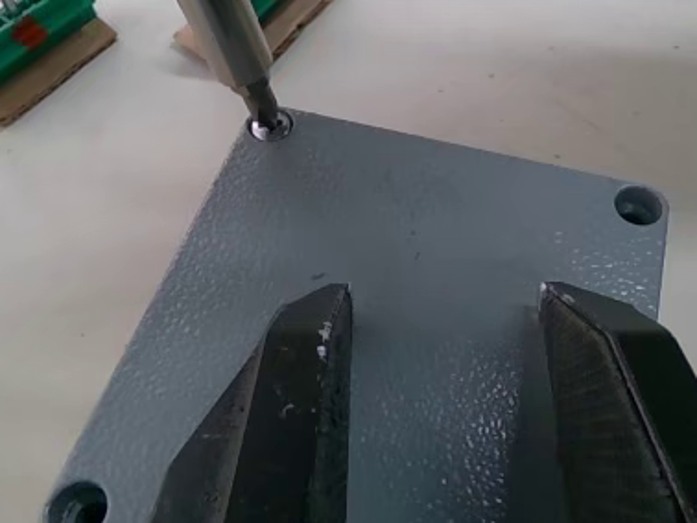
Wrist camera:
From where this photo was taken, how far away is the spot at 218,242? 0.112 meters
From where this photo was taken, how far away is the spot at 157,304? 0.107 meters
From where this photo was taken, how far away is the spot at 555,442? 0.093 meters
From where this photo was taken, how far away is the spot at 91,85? 0.213 meters
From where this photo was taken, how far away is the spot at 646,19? 0.218 meters
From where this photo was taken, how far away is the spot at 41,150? 0.203 meters
